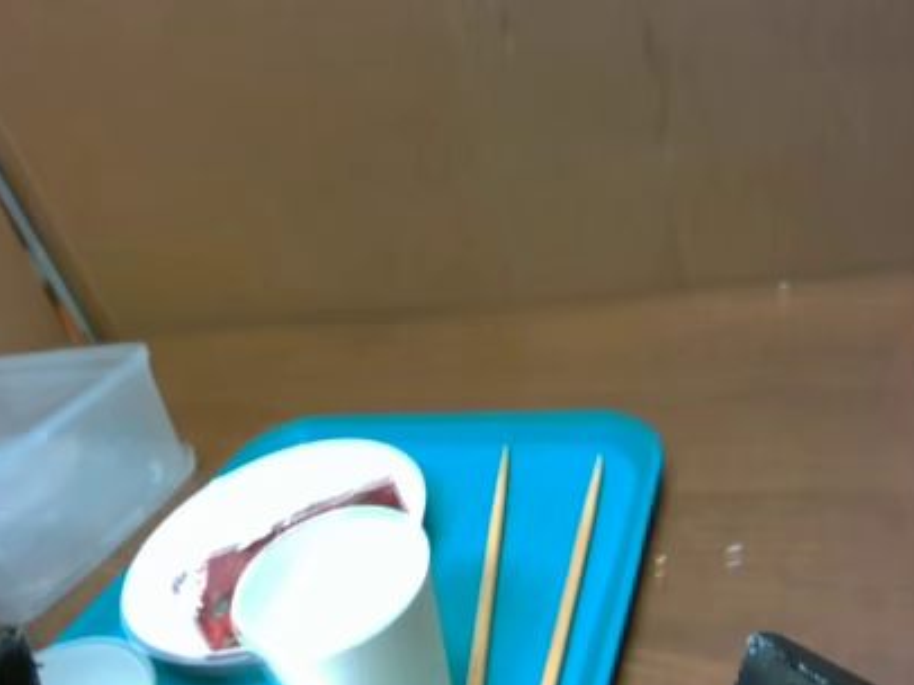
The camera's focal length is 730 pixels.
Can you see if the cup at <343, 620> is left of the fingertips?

yes

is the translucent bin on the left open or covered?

It looks open, with no lid on top.

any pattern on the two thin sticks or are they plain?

They look plain, with no visible pattern.

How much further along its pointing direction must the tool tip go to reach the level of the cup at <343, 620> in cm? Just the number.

14.2

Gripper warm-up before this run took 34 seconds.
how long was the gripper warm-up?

34 seconds

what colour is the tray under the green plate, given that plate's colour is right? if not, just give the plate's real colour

White

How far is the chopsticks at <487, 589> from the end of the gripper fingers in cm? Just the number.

27.2

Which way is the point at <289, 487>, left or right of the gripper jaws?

left

